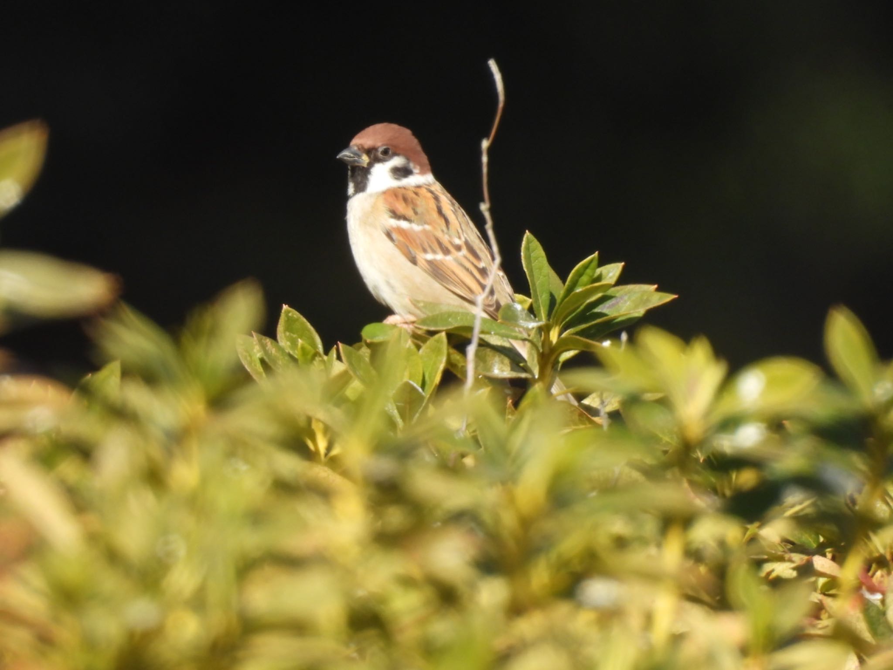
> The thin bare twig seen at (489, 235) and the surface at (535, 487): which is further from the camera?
It would be the thin bare twig seen at (489, 235).
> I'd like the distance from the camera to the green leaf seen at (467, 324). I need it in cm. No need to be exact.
It's 69 cm away.
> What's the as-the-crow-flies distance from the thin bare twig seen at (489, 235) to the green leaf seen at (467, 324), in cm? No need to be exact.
Estimated: 4 cm.
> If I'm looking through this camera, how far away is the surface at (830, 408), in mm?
Estimated at 576 mm.
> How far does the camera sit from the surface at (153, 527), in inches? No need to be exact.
It's about 22 in away.
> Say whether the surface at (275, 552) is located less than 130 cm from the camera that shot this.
Yes.
